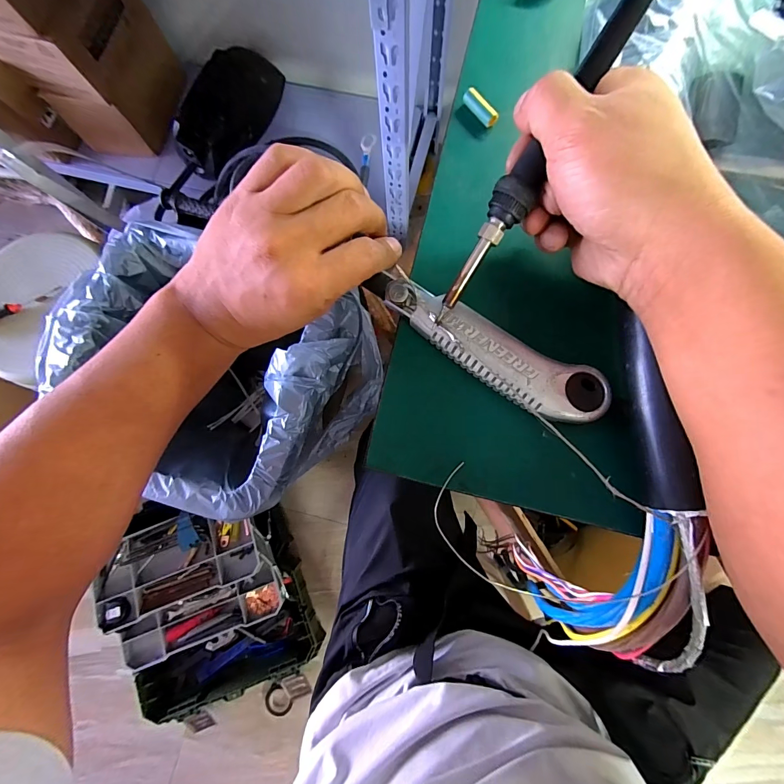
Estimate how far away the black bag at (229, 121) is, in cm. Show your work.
Edge pixels: (266, 59), (195, 173)
True size across the view: about 35.3 cm
Apparent size = sqrt((266 - 195)^2 + (173 - 59)^2) = 134 px
Focal length: about 370 px
Depth = focal length * true size / apparent size = 370 * 35.3 / 134 = 97.5 cm
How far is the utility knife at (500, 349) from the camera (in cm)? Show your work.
Edge pixels: (365, 285), (606, 409)
True size across the view: about 16.5 cm
Apparent size = sqrt((606 - 365)^2 + (409 - 285)^2) = 271 px
Depth = focal length * true size / apparent size = 370 * 16.5 / 271 = 22.5 cm
